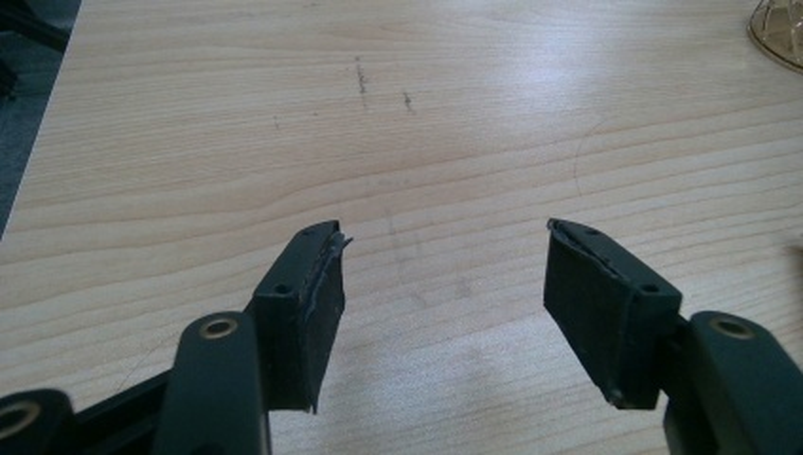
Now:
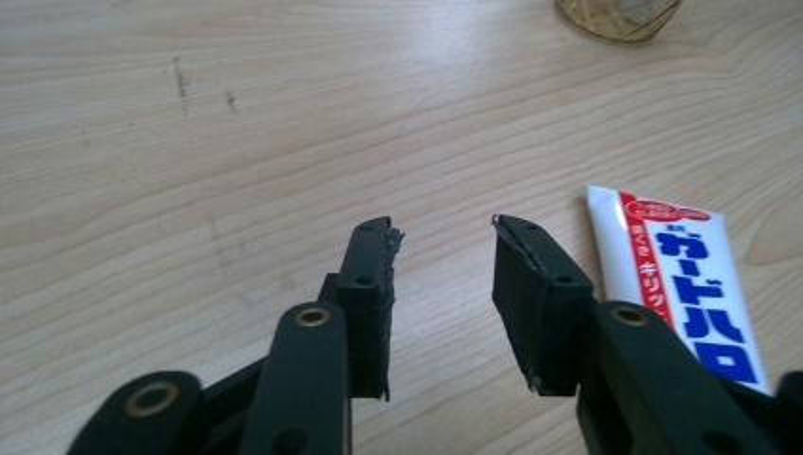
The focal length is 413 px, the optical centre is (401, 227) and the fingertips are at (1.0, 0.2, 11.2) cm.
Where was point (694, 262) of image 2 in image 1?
out of view
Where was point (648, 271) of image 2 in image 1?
out of view
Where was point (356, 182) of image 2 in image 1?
[534, 197]
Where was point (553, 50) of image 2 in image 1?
[749, 81]
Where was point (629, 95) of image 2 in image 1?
out of view
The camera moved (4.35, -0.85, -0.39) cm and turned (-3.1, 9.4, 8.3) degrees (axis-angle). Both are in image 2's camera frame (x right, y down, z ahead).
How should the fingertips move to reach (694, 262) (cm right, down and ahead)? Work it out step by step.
Same point in image 1: out of view, so can't triangulate
Estimated depth ≈ 15.0 cm
Right of the camera = (x − centre x) × depth / focal length = (694 − 401) × 15.0 / 413 = 10.6 cm
Down from the camera = (y − centre y) × depth / focal length = (262 − 227) × 15.0 / 413 = 1.3 cm
From the fingertips = (right, down, depth) − fingertips = (10.6, 1.3, 15.0) − (1.0, 0.2, 11.2) = (9.6, 1.1, 3.8) cm
Between the fingers? no
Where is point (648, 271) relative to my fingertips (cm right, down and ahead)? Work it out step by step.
Same point in image 1: out of view, so can't triangulate
Estimated depth ≈ 14.5 cm
Right of the camera = (x − centre x) × depth / focal length = (648 − 401) × 14.5 / 413 = 8.7 cm
Down from the camera = (y − centre y) × depth / focal length = (271 − 227) × 14.5 / 413 = 1.5 cm
From the fingertips = (right, down, depth) − fingertips = (8.7, 1.5, 14.5) − (1.0, 0.2, 11.2) = (7.7, 1.3, 3.3) cm
Between the fingers? no
